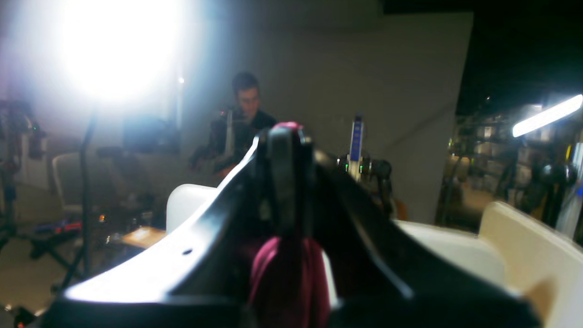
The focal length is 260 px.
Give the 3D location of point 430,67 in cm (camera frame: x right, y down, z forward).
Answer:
(123.9, -86.1, 229.7)

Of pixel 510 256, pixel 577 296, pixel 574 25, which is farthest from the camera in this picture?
pixel 574 25

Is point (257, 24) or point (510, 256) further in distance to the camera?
point (257, 24)

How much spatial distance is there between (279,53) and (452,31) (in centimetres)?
153.9

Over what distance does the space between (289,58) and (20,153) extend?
10.404 ft

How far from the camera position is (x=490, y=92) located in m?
2.320

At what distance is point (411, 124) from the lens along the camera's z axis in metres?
2.396

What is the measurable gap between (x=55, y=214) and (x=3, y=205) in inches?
22.18

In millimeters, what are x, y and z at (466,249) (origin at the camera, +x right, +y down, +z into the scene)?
(324, 159, 474)

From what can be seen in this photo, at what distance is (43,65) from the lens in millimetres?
2691

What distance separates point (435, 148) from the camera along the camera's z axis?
240.0 cm

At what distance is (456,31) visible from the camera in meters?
2.228

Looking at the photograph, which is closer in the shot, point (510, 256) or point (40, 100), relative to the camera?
point (510, 256)

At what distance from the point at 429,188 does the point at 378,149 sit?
0.620 metres

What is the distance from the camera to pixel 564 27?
84.34 inches

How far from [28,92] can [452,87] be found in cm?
429.6

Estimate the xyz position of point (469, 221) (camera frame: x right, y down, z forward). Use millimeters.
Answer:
(1771, 577, 2555)

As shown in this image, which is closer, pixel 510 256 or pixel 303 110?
pixel 510 256

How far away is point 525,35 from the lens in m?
2.200

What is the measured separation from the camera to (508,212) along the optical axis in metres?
0.662

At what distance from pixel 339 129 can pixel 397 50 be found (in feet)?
2.841

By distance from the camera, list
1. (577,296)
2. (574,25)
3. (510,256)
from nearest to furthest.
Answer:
(577,296), (510,256), (574,25)

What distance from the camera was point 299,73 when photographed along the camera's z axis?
2465 mm
